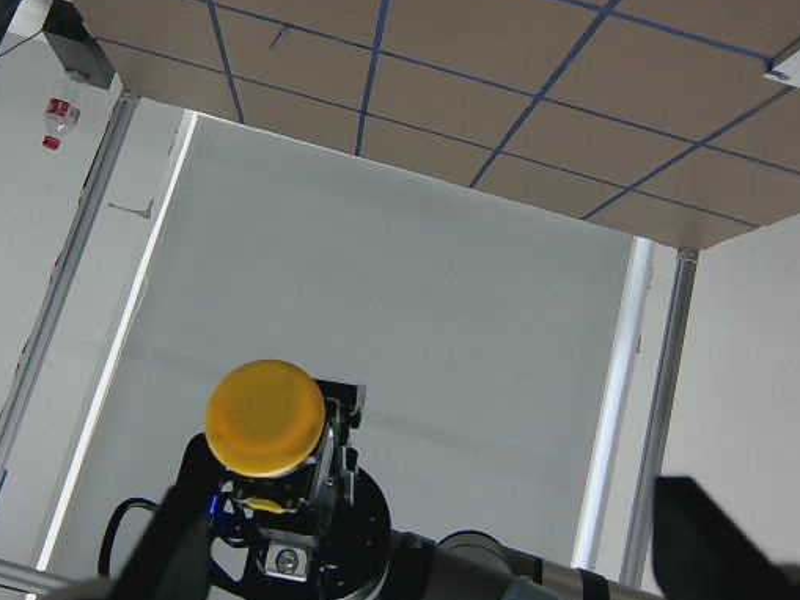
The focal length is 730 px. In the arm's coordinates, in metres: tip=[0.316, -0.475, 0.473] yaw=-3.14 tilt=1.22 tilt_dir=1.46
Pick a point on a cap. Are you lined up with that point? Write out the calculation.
Cap: at (267, 418)
Going straight down, the gripper lands: above the picture
Error right in the picture ~ -0.062 m
Error up in the picture ~ -0.156 m
Picture right, in the arm's axes = (cos(yaw), sin(yaw)) = (cos(-3.14), sin(-3.14)) = (-1.000, -0.002)
Picture up, in the arm's axes = (-sin(yaw), cos(yaw)) = (0.002, -1.000)
Move = error right * picture right + error up * picture up = -0.062 * (-1.000, -0.002) + (-0.156) * (0.002, -1.000) = (0.062, 0.156) m
Target = tip + move = (0.316, -0.475) + (0.062, 0.156) = (0.378, -0.319) m
Distance to move = sqrt(0.062**2 + 0.156**2) = 0.168 m
Lined up (within 0.02 m)? 0.168 >= 0.02, so no
